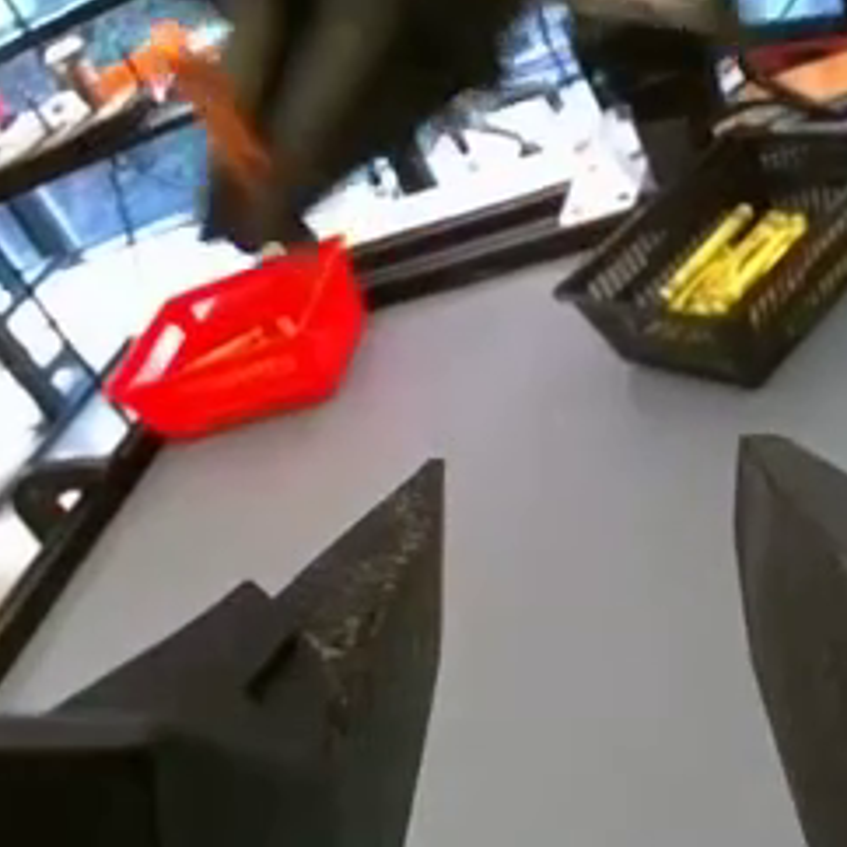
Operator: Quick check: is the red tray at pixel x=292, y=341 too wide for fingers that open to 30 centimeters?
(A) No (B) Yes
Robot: (A) No
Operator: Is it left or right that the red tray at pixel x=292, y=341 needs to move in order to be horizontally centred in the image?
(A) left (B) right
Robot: (B) right
